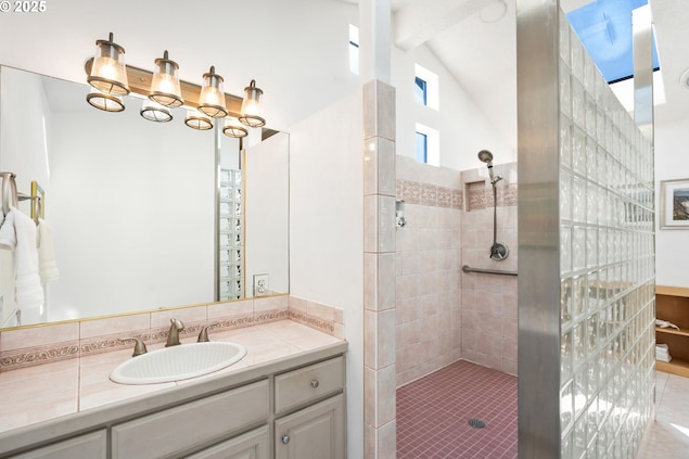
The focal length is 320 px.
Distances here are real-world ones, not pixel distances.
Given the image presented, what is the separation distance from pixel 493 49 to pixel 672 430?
3.66 m

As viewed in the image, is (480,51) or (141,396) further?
(480,51)

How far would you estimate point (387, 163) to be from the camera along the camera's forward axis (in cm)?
151

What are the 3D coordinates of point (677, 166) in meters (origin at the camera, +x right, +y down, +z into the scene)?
(3.51, -0.66, 3.36)

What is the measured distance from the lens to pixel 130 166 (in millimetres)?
1565

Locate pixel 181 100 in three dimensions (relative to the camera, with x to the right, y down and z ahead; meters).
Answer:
(-0.82, -0.65, 1.61)

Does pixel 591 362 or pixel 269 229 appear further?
pixel 269 229

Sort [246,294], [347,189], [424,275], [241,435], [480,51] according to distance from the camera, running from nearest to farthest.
[241,435] → [347,189] → [246,294] → [424,275] → [480,51]

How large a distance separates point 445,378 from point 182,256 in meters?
2.54

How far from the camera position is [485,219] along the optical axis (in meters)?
3.24

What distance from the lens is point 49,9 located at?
1.40 meters

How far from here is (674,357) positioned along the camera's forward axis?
122 inches

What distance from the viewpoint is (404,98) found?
335 cm

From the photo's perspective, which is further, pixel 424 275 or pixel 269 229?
pixel 424 275

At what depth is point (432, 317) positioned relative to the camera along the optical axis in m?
3.09

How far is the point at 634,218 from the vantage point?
5.28 feet

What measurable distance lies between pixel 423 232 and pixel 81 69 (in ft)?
8.62

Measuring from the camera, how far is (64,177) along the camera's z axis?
141cm

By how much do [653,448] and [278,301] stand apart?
2.46 meters

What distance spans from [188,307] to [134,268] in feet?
1.07

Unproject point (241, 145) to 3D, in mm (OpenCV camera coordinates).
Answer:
(-631, -512, 1949)

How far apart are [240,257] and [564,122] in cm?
168

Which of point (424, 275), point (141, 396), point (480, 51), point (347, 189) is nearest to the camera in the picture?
point (141, 396)
